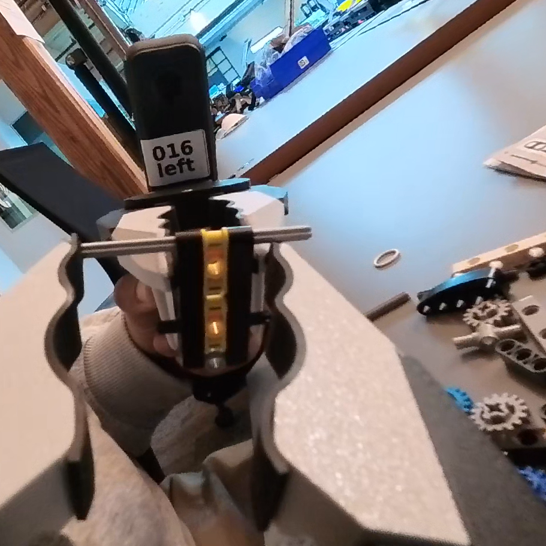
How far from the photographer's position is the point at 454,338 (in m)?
0.220

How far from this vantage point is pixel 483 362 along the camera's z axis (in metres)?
0.210

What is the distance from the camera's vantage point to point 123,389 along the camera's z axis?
0.304 metres

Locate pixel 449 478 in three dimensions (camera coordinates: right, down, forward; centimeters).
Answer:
(2.3, 2.9, 7.4)

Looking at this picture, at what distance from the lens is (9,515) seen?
5.7cm

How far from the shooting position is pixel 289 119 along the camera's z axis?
1.002 meters

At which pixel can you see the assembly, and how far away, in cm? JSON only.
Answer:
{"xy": [214, 296], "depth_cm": 15.2}

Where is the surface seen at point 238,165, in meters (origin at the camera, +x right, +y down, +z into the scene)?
(-0.077, -0.201, 0.902)

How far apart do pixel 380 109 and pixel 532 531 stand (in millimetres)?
679

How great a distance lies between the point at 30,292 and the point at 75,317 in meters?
0.011

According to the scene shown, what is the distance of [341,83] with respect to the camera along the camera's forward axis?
94.8cm

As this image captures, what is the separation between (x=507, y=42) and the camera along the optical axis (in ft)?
1.924

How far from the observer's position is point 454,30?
0.753 metres
